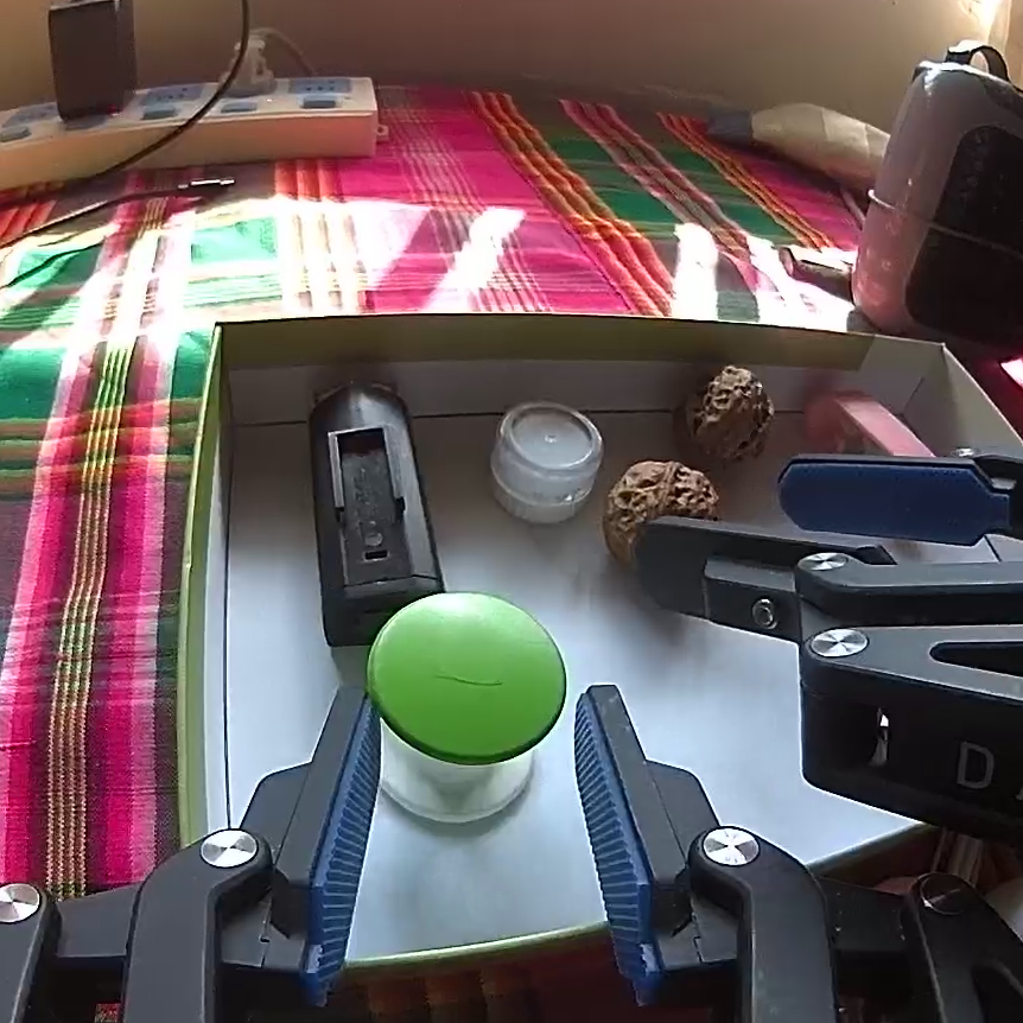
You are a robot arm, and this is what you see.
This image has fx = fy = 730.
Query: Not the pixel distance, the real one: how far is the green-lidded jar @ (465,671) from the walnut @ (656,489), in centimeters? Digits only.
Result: 7.2
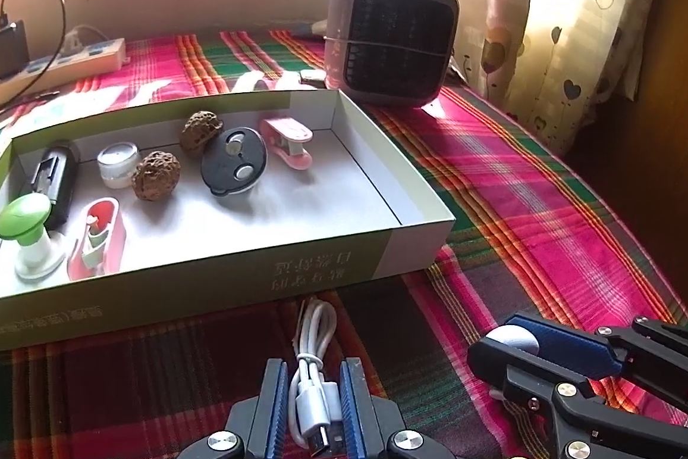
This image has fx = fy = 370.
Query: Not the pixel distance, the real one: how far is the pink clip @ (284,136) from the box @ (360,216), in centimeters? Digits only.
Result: 6.7
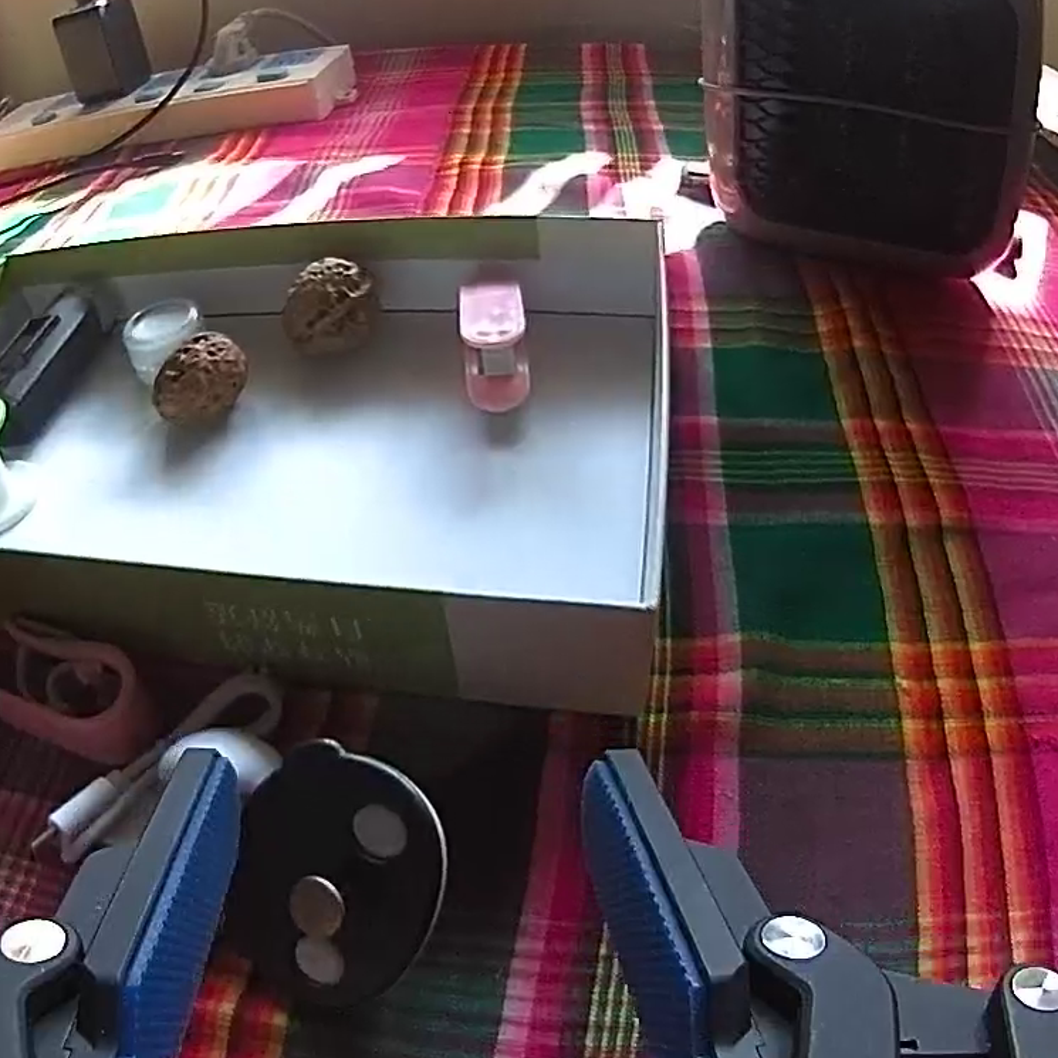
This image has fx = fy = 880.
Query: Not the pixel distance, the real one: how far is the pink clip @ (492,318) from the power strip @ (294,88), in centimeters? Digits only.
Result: 28.5
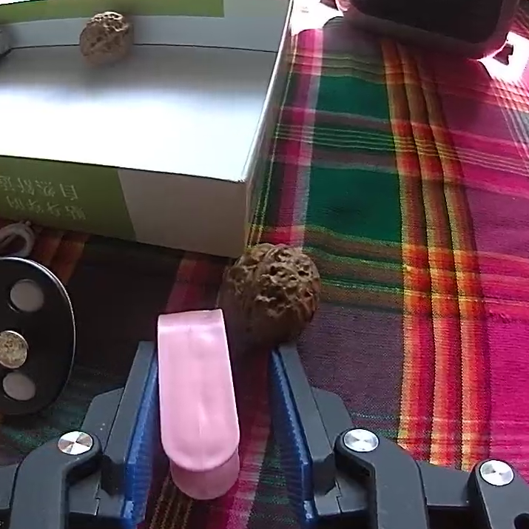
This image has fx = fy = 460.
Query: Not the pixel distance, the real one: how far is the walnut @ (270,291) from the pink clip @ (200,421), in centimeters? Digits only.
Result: 4.0
